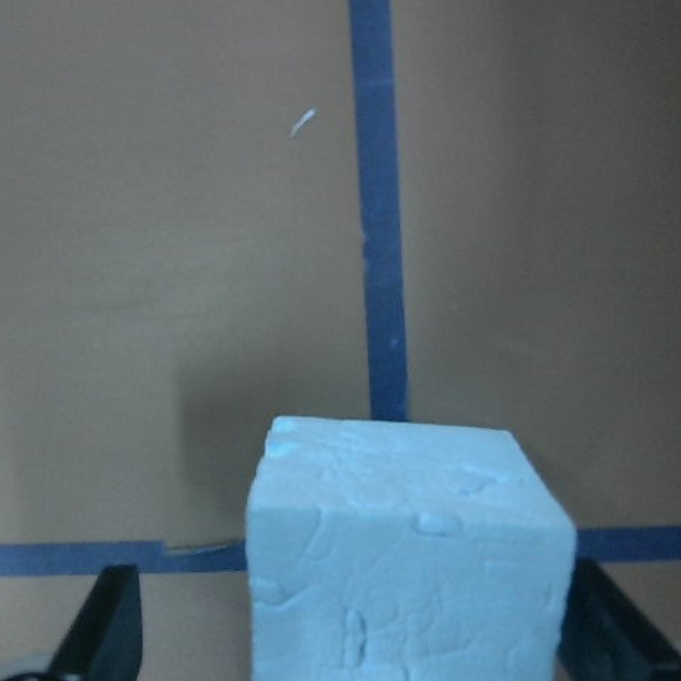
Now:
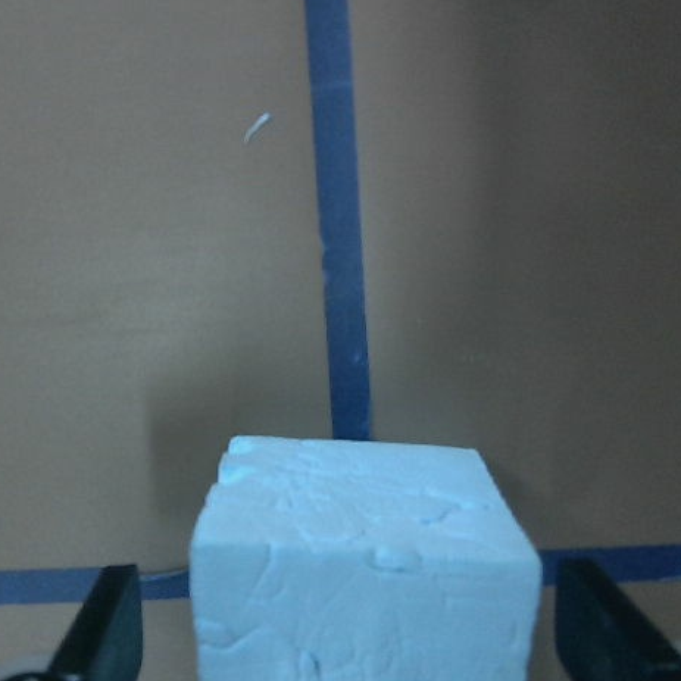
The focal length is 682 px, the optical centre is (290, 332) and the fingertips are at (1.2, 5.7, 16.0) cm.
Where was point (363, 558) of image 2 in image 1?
[408, 522]
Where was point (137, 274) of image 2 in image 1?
[187, 262]
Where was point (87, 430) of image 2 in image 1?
[136, 410]
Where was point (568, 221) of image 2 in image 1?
[595, 217]
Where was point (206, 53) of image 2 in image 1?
[255, 52]
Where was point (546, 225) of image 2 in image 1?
[574, 220]
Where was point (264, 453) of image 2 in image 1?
[307, 431]
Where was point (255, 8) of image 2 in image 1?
[302, 8]
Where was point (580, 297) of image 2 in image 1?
[607, 290]
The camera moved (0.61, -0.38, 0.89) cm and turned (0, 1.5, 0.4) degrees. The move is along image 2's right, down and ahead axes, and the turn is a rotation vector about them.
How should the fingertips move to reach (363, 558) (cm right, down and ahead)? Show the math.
In image 1: (408, 522)
Lens distortion: small
With the camera's turn undone = (408, 522) rotated by (0, -1.5, -0.4) degrees = (391, 520)
Parallax in y = 520 − 558 = -38 px
Pixels from centre = 520 − 332 = 188 px
Depth = (focal length × move down − pixels from centre × move ahead) ÷ parallax = (682 × (-0.38) − 188 × 0.89) ÷ (-38) = (-259.16 − 167.32) ÷ (-38) = -426.48 ÷ (-38) = 11.2 cm
Right of the camera = (x − centre x) × depth ÷ focal length = (363 − 290) × 11.2 ÷ 682 = 1.2 cm
Down from the camera = (y − centre y) × depth ÷ focal length = (558 − 332) × 11.2 ÷ 682 = 3.7 cm
From the fingertips = (right, down, depth) − fingertips = (1.2, 3.7, 11.2) − (1.2, 5.7, 16.0) = (0.0, -2.0, -4.8) cm
Is that point where the fingertips would close? no
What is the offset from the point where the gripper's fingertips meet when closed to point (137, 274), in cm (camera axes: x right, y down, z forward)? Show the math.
In image 1: (187, 262)
Lens distortion: small
With the camera's turn undone = (187, 262) rotated by (0, -1.5, -0.4) degrees = (168, 262)
Parallax in x = 168 − 137 = 31 px
Pixels from centre = 168 − 290 = -122 px
Depth = (focal length × move right − pixels from centre × move ahead) ÷ parallax = (682 × 0.61 − (-122) × 0.89) ÷ 31 = (416.02 − (-108.58)) ÷ 31 = 524.6 ÷ 31 = 16.9 cm
Right of the camera = (x − centre x) × depth ÷ focal length = (137 − 290) × 16.9 ÷ 682 = -3.8 cm
Down from the camera = (y − centre y) × depth ÷ focal length = (274 − 332) × 16.9 ÷ 682 = -1.4 cm
From the fingertips = (right, down, depth) − fingertips = (-3.8, -1.4, 16.9) − (1.2, 5.7, 16.0) = (-5.0, -7.1, 0.9) cm
Is that point where the fingertips would close? no
